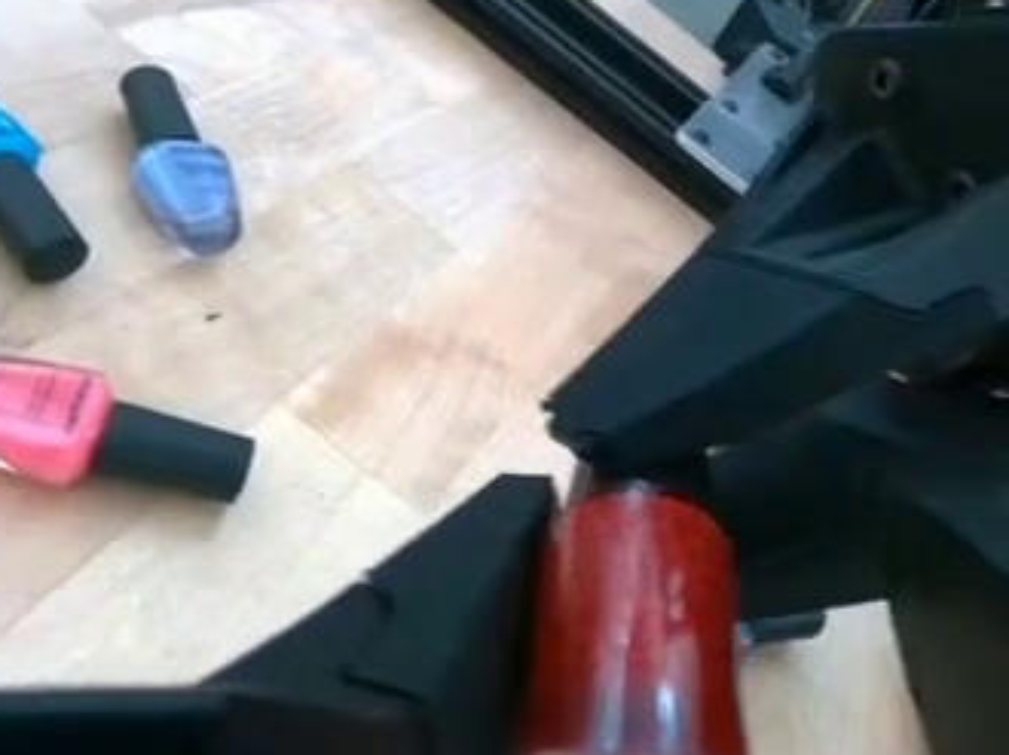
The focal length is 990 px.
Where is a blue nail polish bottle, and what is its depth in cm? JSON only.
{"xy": [184, 181], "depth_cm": 26.4}
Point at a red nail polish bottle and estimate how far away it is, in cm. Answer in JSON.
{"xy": [29, 414], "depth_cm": 19.7}
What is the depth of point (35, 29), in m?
0.293
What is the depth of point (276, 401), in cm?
25.0
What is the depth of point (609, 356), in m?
0.111
